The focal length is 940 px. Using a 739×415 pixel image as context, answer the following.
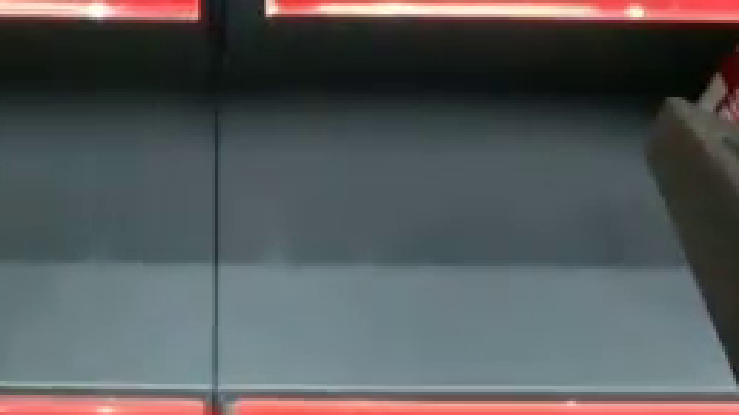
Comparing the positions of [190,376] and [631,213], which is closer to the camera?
[190,376]

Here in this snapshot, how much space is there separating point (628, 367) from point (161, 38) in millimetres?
435

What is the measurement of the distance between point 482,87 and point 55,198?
0.360 meters

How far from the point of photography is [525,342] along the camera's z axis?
68.3cm

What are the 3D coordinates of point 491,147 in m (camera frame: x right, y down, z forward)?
(0.092, -0.049, 0.765)

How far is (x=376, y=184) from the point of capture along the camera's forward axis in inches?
28.72

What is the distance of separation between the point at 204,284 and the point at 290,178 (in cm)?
11.1

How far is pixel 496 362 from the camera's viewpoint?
0.672 meters

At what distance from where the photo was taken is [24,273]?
639 mm

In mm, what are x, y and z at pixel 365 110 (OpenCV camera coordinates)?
(-7, -80, 765)

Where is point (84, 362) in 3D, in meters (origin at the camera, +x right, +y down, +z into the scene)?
(-0.193, 0.104, 0.617)

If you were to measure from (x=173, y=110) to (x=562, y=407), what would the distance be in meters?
0.360

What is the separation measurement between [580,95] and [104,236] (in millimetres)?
407

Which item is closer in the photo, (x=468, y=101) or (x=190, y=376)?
(x=190, y=376)

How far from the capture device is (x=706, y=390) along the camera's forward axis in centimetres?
68.6

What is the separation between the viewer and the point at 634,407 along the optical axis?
26.30 inches

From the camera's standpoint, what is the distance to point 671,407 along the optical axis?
2.209ft

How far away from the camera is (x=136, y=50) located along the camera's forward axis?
0.756 metres

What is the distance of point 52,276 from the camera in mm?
642

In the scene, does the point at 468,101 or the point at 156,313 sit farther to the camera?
the point at 468,101

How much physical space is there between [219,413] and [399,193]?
218mm
